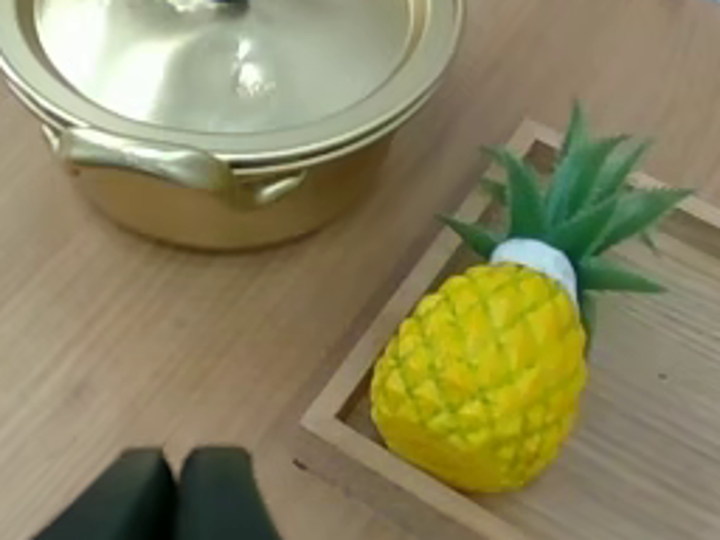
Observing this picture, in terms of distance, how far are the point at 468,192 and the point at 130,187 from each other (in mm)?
136

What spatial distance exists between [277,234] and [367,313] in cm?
4.3

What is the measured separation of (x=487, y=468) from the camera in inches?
12.17

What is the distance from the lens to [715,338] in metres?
0.39

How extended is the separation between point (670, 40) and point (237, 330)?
9.75 inches

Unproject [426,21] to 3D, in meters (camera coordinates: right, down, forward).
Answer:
(0.023, -0.088, 0.379)

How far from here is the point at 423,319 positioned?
32.2 centimetres

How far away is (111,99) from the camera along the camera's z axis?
0.34 meters

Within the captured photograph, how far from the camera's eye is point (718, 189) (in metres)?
0.44

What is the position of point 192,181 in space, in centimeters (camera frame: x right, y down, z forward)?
(-4.8, -2.6, 31.0)

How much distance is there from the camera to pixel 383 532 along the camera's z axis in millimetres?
344

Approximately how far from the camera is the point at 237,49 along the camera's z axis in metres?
0.36

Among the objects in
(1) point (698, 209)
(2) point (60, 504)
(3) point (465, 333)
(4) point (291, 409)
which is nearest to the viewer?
(3) point (465, 333)

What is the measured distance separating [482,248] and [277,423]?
0.290 feet

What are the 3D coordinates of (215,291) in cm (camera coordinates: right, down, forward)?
(-5.2, 0.7, 39.1)

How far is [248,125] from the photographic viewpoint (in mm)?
344

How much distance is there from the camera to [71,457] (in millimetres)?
349

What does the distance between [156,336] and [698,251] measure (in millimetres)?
200

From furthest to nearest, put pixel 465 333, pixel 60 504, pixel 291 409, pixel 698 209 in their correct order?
pixel 698 209 > pixel 291 409 > pixel 60 504 > pixel 465 333

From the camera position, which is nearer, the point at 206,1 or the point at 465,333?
the point at 465,333

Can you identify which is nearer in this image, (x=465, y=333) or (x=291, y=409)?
(x=465, y=333)

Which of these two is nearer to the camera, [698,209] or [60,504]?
[60,504]

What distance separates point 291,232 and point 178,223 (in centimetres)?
4.1
